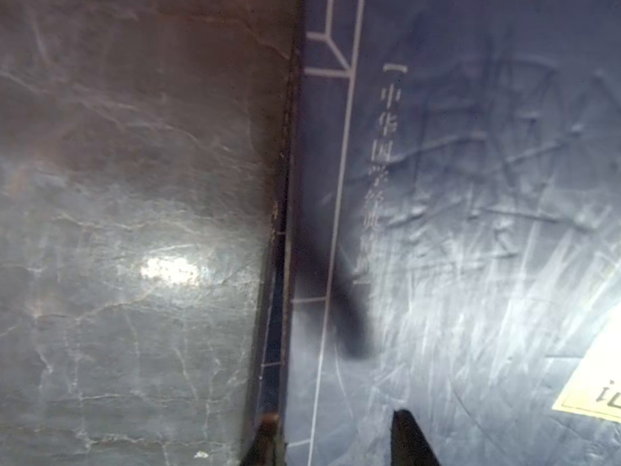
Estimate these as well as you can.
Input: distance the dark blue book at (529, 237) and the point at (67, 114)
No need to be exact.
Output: 5 in.
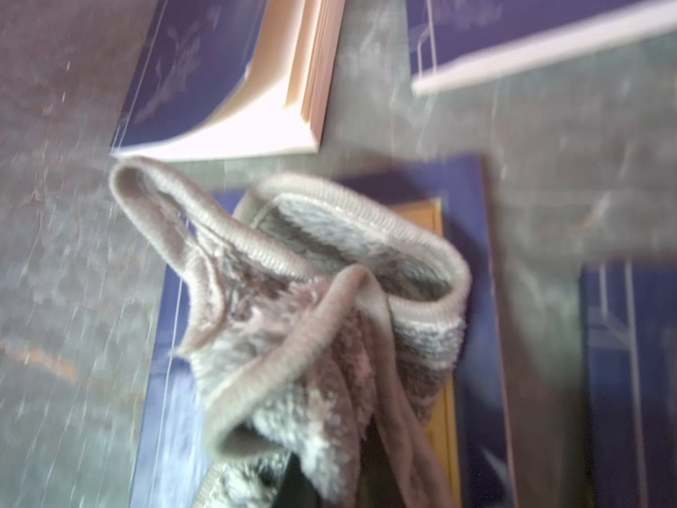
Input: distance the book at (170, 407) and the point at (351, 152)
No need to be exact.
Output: 5 in.
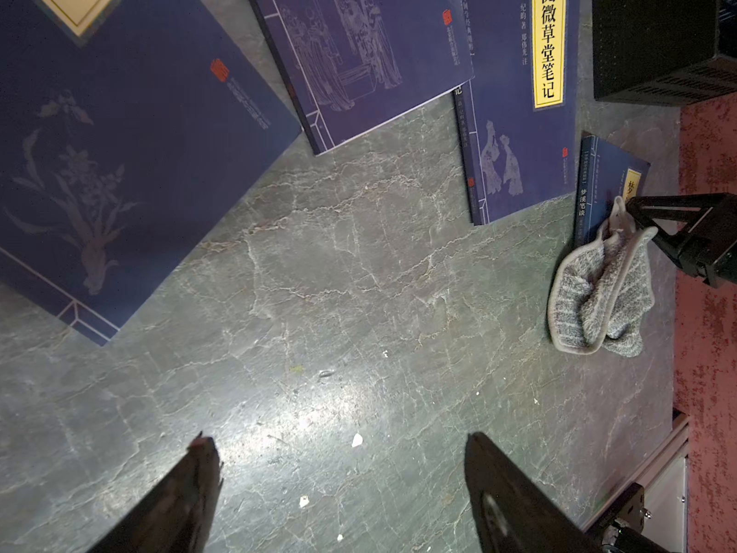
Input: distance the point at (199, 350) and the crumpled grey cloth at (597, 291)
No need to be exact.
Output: 15 in.
